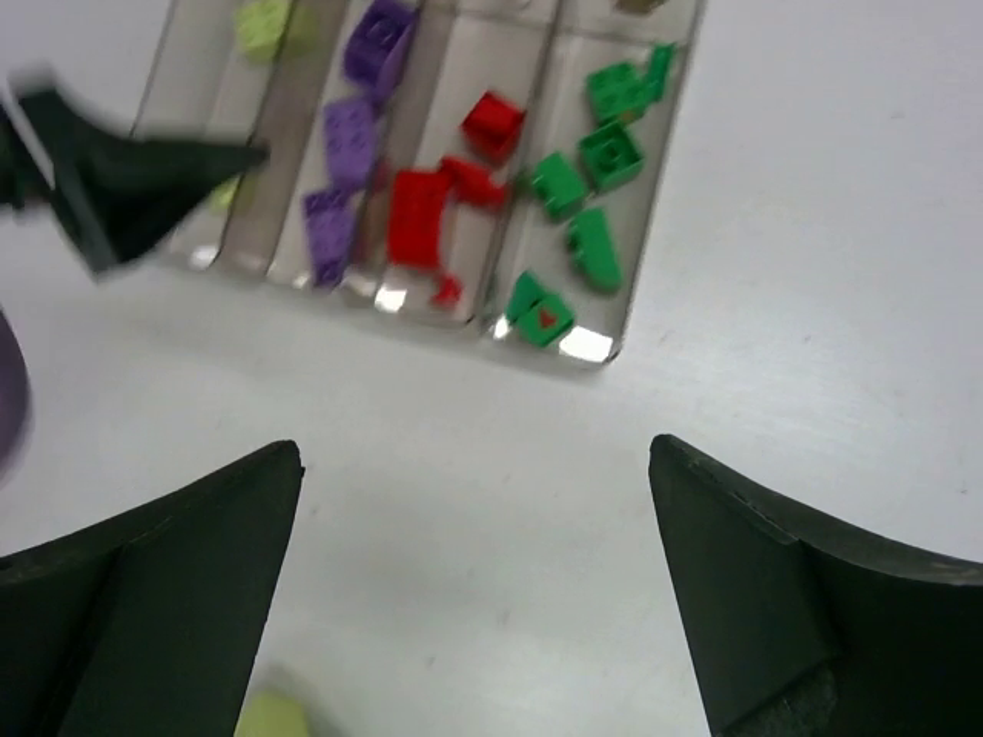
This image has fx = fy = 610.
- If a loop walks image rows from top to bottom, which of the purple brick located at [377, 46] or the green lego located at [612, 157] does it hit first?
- the purple brick
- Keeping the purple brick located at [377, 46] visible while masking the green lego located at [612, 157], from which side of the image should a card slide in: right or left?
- right
